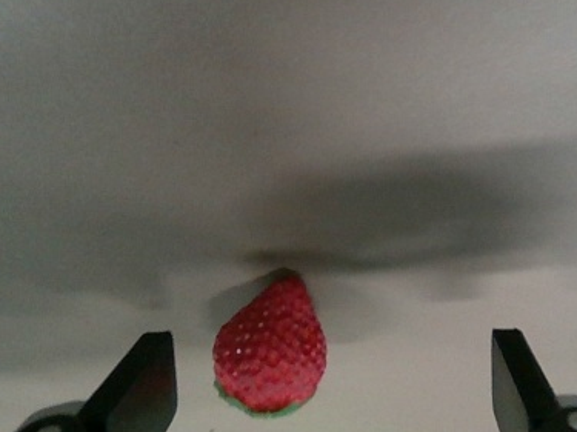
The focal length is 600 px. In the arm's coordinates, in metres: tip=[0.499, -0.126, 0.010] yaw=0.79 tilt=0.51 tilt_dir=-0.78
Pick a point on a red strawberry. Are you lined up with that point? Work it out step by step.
Red strawberry: pixel (268, 349)
Going straight down, the gripper lands at: (335, 297)
Gap right in the picture ≈ -0.016 m
Gap up in the picture ≈ 0.005 m (measured in the arm's xy plane; from this camera angle, the point appears below the landing spot)
Picture right, in the arm's axes = (cos(yaw), sin(yaw)) = (cos(0.79), sin(0.79)) = (0.704, 0.710)
Picture up, in the arm's axes = (-sin(yaw), cos(yaw)) = (-0.710, 0.704)
Move = gap right × picture right + gap up × picture up = -0.016 × (0.704, 0.710) + 0.005 × (-0.710, 0.704) = (-0.015, -0.008) m
New position = tip + move = (0.499, -0.126) + (-0.015, -0.008) = (0.484, -0.134) m
Distance to move = √((-0.015)² + (-0.008)²) = 0.017 m
Lined up (within 0.02 m)? 0.017 < 0.02, so yes
